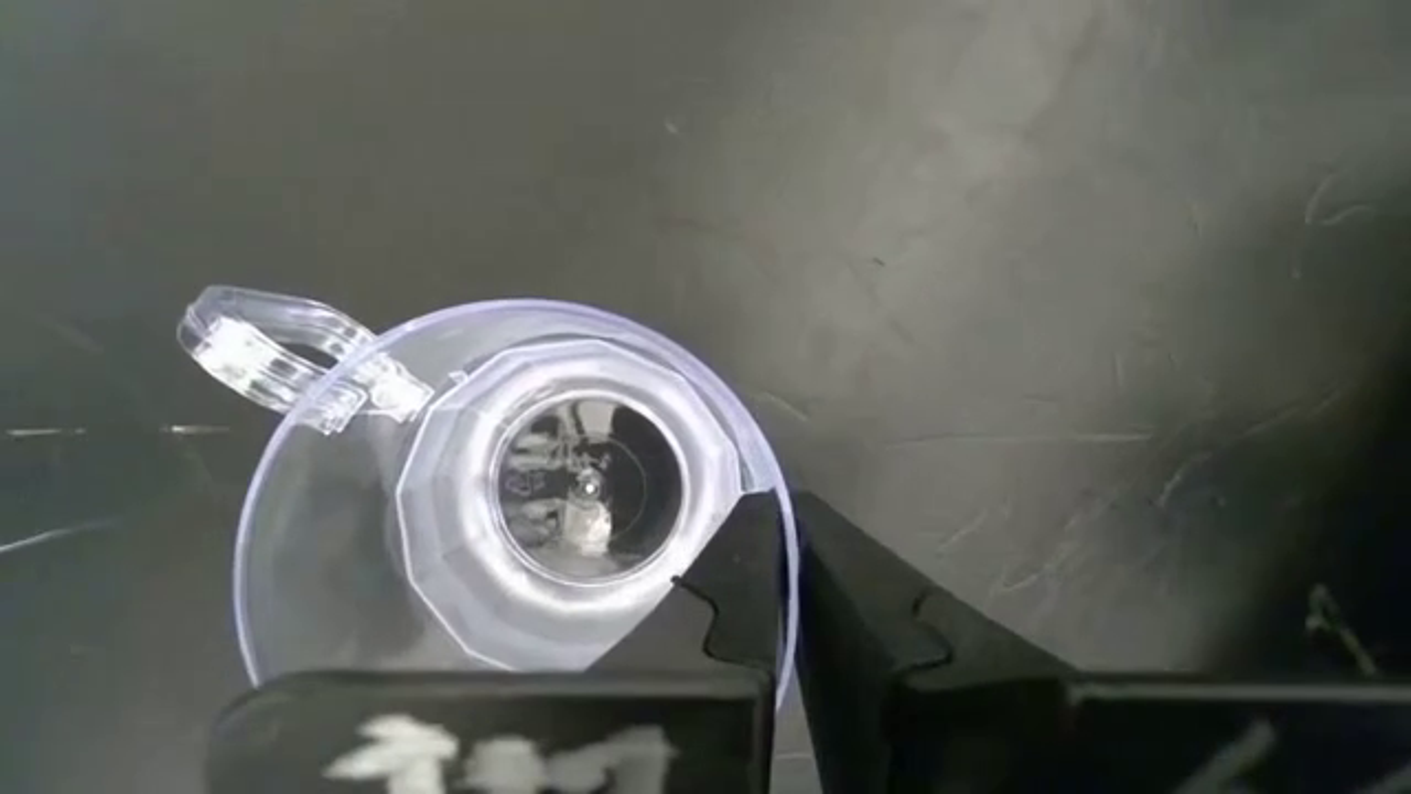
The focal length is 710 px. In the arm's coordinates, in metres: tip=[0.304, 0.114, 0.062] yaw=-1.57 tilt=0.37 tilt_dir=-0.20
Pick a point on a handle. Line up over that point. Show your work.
Handle: pixel (278, 351)
Where the gripper would land: (730, 474)
Offset right in the picture ≈ -0.107 m
Offset up in the picture ≈ 0.030 m
Picture right, in the arm's axes = (cos(yaw), sin(yaw)) = (cos(-1.57), sin(-1.57)) = (0.001, -1.000)
Picture up, in the arm's axes = (-sin(yaw), cos(yaw)) = (1.000, 0.001)
Move = offset right × picture right + offset up × picture up = -0.107 × (0.001, -1.000) + 0.030 × (1.000, 0.001) = (0.030, 0.107) m
Goal = tip + move = (0.304, 0.114) + (0.030, 0.107) = (0.334, 0.221) m
Distance to move = √(0.030² + 0.107²) = 0.111 m
Already lined up (within 0.02 m)? 0.111 ≥ 0.02, so no
